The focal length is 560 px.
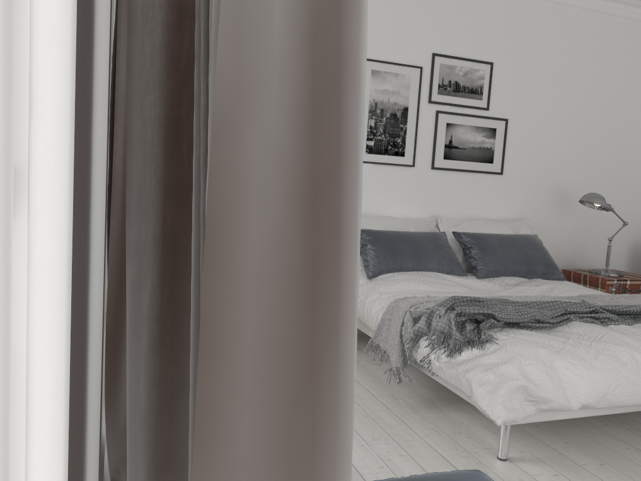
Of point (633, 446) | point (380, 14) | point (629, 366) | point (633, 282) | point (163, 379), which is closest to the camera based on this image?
point (163, 379)

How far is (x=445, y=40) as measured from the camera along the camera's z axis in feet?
15.1

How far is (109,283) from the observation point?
5.33 feet

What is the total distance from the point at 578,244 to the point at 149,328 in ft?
17.6

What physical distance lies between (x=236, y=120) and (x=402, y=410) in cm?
296

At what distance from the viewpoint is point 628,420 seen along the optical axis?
3.08 m

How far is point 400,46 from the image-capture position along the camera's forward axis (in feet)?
14.7

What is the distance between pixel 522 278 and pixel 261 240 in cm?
434

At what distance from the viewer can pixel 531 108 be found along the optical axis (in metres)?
4.97

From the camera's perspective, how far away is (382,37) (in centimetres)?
442

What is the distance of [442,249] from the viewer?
13.6ft

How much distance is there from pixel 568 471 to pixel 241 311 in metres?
2.65

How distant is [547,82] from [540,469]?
3.67 m

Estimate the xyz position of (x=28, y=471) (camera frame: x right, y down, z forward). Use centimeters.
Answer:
(-11, 9, 21)

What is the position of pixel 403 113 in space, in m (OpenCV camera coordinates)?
(0.68, -1.03, 4.55)

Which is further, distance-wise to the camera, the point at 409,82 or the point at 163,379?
the point at 409,82

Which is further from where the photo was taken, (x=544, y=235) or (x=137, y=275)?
(x=544, y=235)

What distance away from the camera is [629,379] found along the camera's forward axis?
8.24ft

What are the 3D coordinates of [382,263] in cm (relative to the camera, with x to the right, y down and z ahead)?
(43, 16, 389)

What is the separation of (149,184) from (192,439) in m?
0.30

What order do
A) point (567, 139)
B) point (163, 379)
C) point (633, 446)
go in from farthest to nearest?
1. point (567, 139)
2. point (633, 446)
3. point (163, 379)

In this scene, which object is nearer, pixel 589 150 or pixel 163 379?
pixel 163 379

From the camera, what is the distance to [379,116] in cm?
448
